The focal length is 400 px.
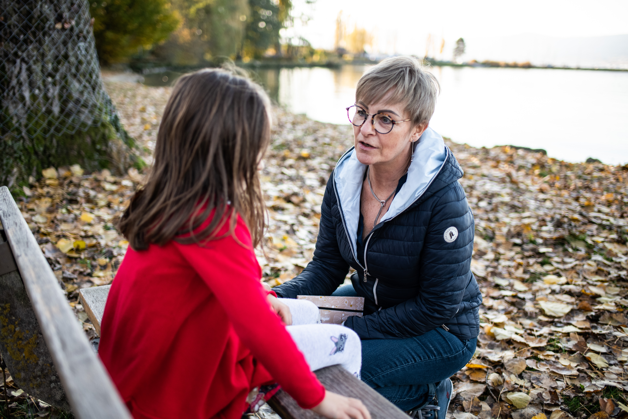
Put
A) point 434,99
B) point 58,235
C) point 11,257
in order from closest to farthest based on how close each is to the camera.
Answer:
point 11,257
point 434,99
point 58,235

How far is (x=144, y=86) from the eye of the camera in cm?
1644

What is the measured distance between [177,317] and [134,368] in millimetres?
192

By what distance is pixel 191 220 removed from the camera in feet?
3.39

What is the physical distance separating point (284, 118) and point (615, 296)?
8.74 metres

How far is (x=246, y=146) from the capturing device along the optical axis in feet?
3.85

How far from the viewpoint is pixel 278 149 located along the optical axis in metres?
6.88

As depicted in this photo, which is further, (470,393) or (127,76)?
(127,76)

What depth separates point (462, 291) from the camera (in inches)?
71.1

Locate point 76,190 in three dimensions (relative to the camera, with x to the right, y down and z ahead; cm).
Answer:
(-234, -18, 395)

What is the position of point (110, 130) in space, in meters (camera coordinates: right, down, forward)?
(-2.32, -0.90, 4.55)

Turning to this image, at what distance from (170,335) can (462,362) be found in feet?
4.58

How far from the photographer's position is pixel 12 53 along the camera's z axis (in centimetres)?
382

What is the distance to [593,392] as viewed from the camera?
2209 mm

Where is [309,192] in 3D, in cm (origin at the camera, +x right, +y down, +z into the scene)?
(-5, -21, 484)

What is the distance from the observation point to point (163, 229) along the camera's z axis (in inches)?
42.2

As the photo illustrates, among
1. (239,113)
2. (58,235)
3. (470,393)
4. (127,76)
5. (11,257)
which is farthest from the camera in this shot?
(127,76)

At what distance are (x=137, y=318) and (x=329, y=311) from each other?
3.60 feet

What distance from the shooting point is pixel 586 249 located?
382 centimetres

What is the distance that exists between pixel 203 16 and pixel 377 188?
34.3 m

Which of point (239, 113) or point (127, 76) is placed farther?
point (127, 76)

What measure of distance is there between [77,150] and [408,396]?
418cm

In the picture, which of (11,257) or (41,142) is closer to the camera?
(11,257)
